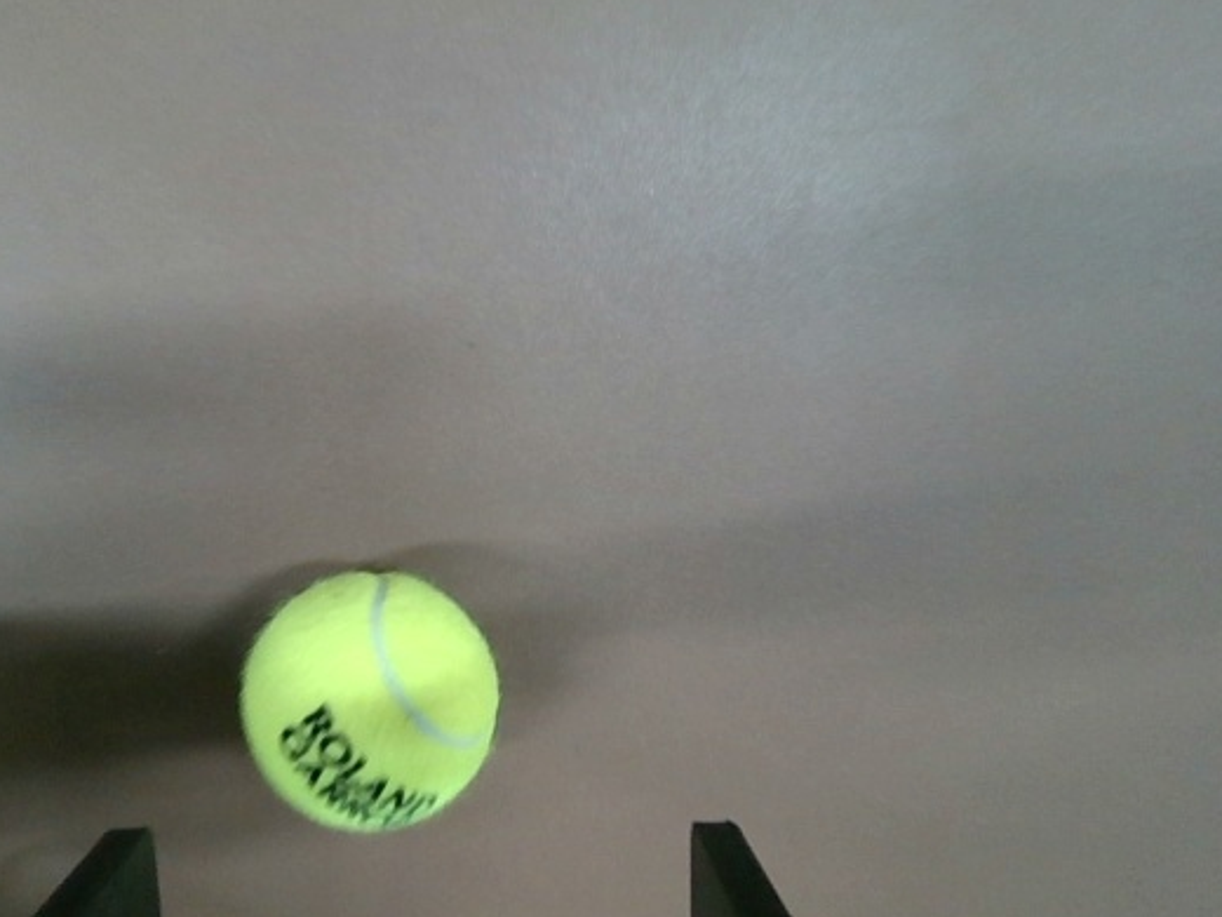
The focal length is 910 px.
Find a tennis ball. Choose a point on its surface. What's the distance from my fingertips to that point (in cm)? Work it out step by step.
Where the fingertips would meet: at (424, 843), depth ≈ 16.4 cm
Tennis ball: at (372, 685), depth ≈ 22.0 cm
Forward = object depth - fingertip depth = 22.0 - 16.4 = 5.6 cm
Right of the fingertips ≈ -1.6 cm
Down from the fingertips ≈ -1.8 cm
Total distance = √(forward² + right² + down²) = √(5.6² + (-1.6)² + (-1.8)²) = 6.1 cm
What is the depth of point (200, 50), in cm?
23.5
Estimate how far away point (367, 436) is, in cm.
26.3
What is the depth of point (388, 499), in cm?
26.8
